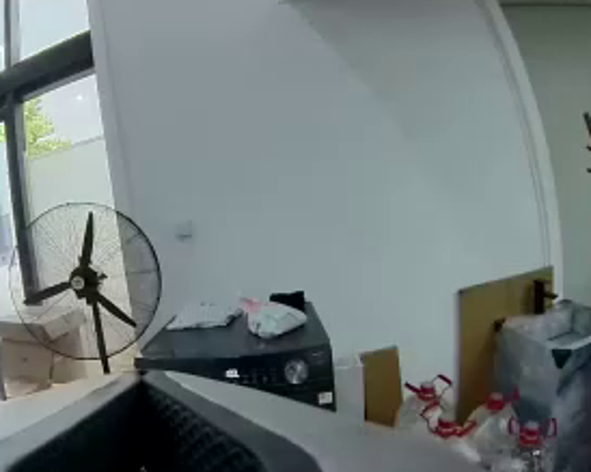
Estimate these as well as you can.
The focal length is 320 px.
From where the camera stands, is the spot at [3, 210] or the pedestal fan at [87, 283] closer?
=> The pedestal fan at [87, 283] is nearer.
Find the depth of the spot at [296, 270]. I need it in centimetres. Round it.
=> Its depth is about 204 cm.
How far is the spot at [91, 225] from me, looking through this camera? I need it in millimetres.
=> The depth is 1565 mm.
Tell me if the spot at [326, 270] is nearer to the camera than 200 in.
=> yes
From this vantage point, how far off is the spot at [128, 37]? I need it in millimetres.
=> Somewhere near 1825 mm.
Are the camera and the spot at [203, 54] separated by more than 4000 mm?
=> no
